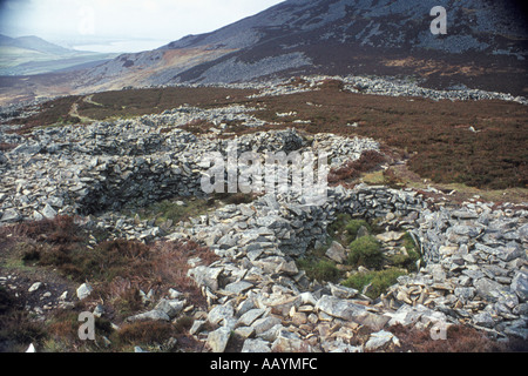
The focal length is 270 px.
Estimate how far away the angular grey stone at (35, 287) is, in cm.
657.0
